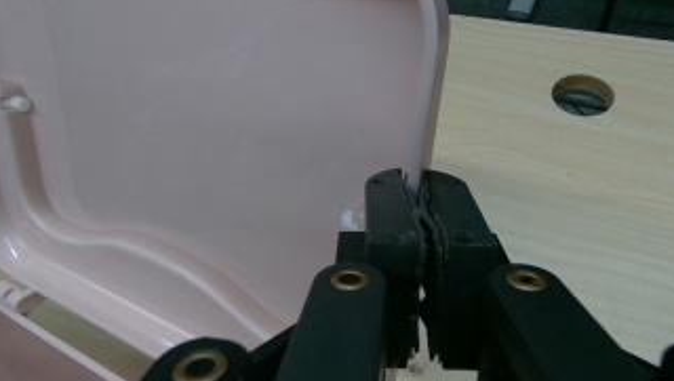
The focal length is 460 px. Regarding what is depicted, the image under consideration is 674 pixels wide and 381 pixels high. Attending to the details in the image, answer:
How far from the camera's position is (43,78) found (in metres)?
0.21

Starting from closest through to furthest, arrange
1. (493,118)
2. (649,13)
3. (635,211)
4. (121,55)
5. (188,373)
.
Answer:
(188,373) < (121,55) < (635,211) < (493,118) < (649,13)

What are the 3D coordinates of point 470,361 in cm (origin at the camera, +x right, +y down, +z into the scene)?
(2.3, 2.9, 7.6)

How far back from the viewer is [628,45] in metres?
0.39

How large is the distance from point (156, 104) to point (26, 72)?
7.0 centimetres

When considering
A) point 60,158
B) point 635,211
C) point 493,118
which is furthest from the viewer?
point 493,118

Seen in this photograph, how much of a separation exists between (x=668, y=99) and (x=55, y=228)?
0.43 meters

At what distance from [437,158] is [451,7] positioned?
1.28 metres

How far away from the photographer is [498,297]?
6.5 cm

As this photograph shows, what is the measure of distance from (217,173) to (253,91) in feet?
0.13

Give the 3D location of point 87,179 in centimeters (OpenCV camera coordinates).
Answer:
(-11.4, -0.5, 21.9)

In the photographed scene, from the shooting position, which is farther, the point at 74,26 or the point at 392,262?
the point at 74,26

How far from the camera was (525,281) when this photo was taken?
0.225 feet

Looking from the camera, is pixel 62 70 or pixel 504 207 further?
pixel 504 207

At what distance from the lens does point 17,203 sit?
22.7 centimetres

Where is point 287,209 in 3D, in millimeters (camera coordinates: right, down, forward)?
(-17, 7, 166)

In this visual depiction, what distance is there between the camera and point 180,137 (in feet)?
0.60

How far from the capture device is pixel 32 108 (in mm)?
213

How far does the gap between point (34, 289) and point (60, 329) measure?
0.16m

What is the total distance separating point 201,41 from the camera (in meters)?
0.16

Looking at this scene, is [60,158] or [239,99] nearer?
[239,99]

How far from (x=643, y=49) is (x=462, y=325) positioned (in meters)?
0.42

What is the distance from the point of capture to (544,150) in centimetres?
34.9
